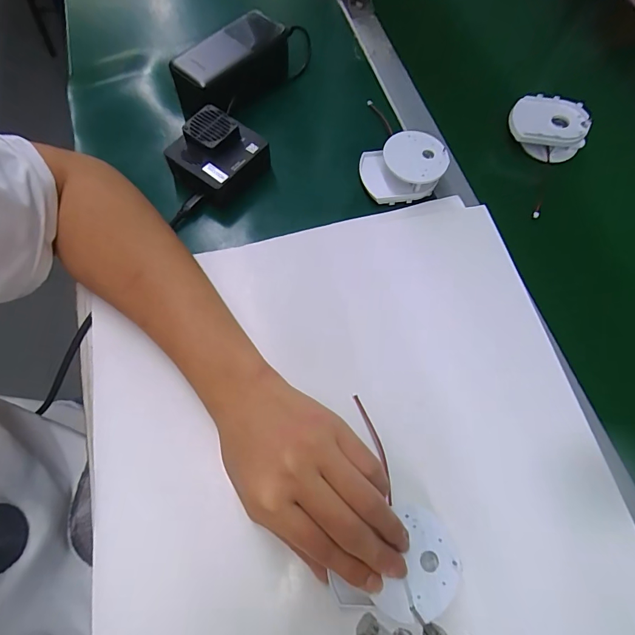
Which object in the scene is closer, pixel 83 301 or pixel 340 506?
pixel 340 506

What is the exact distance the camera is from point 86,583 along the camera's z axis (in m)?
0.304

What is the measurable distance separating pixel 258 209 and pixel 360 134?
0.523 feet

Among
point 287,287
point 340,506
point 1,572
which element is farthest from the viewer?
point 287,287

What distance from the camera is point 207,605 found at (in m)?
0.266

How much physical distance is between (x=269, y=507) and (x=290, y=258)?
243 mm

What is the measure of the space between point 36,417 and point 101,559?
147 millimetres

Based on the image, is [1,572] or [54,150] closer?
[1,572]

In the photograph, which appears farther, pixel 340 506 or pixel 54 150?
pixel 54 150

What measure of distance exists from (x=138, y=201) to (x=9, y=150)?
0.086 meters

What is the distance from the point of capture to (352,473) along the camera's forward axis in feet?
0.756

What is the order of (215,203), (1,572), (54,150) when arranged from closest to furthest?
1. (1,572)
2. (54,150)
3. (215,203)

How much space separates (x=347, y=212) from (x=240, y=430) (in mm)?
237

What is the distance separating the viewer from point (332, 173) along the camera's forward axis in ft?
1.383

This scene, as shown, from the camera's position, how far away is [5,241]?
25.9cm

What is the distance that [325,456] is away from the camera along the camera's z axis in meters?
0.229

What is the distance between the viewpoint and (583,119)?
42.3 cm

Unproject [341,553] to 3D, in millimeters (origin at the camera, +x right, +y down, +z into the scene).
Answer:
(14, 138, 227)

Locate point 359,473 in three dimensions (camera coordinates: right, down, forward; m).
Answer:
(0.025, 0.093, 0.232)

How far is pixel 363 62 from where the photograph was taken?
18.76 inches

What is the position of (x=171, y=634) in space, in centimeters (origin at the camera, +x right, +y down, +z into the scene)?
(-9.6, 20.9, 25.6)

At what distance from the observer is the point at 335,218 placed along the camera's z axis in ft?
1.260

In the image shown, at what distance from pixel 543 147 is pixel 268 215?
0.310 meters
